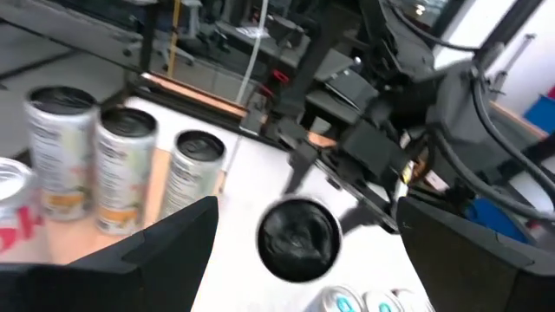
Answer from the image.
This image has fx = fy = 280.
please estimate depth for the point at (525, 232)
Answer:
209.0 cm
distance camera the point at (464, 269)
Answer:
7.2 cm
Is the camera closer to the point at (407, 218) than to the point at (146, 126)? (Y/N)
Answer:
Y
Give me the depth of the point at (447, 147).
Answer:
26.9 cm
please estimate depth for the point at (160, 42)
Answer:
266.3 cm
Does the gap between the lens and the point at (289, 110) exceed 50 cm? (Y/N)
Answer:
Y
